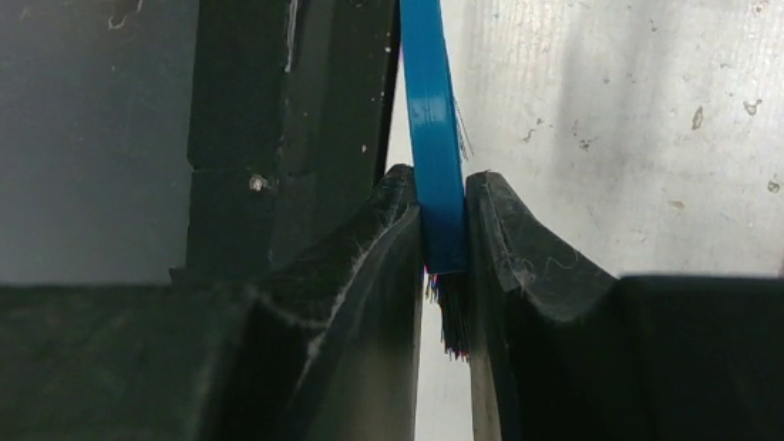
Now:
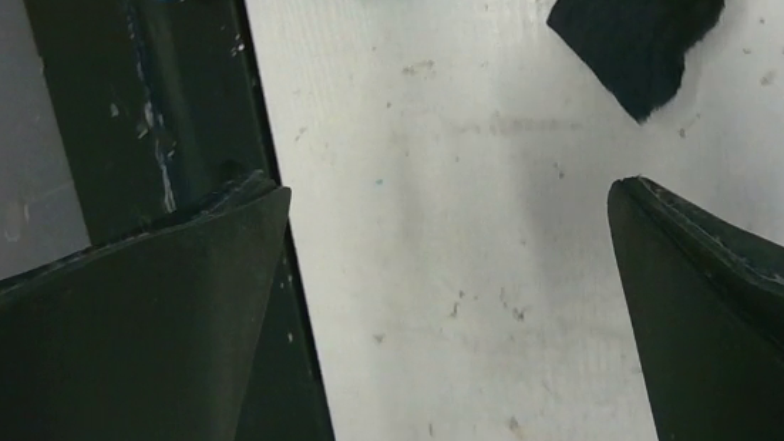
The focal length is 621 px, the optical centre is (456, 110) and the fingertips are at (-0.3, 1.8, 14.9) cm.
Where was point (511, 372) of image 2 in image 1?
[563, 195]
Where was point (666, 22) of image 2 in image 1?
out of view
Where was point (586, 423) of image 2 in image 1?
[617, 248]
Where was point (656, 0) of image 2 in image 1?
out of view
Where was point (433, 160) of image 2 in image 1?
[549, 3]
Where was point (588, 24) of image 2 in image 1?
out of view
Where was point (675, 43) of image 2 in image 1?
out of view
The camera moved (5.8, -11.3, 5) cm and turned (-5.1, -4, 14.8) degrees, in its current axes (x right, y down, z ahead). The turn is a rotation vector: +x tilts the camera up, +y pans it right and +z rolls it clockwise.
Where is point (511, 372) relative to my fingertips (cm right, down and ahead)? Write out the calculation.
In image 1: (563, 195)
Lens distortion: small
With the camera's turn undone = (563, 195) rotated by (5.1, 4, -14.8) degrees = (618, 105)
Parallax in y = 105 - 372 = -267 px
Pixels from centre = 105 - 110 = -5 px
Depth = (focal length · move down - pixels from centre · move ahead) / parallax = (621 · (-11.3) - (-5) · 5) / (-267) = (-7017.3 - (-25)) / (-267) = -6992.3 / (-267) = 26.2 cm
Right of the camera = (x - centre x) · depth / focal length = (511 - 456) · 26.2 / 621 = 2.3 cm
Down from the camera = (y - centre y) · depth / focal length = (372 - 110) · 26.2 / 621 = 11.1 cm
Offset = (right, down, depth) - fingertips = (2.3, 11.1, 26.2) - (-0.3, 1.8, 14.9) = (2.6, 9.3, 11.3) cm
Between the fingers? no
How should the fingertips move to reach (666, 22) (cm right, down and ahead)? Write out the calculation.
In image 1: out of view, so can't triangulate
Depth by eye ≈ 19.4 cm
Right of the camera = (x - centre x) · depth / focal length = (666 - 456) · 19.4 / 621 = 6.6 cm
Down from the camera = (y - centre y) · depth / focal length = (22 - 110) · 19.4 / 621 = -2.7 cm
Offset = (right, down, depth) - fingertips = (6.6, -2.7, 19.4) - (-0.3, 1.8, 14.9) = (6.9, -4.5, 4.5) cm
Between the fingers? no
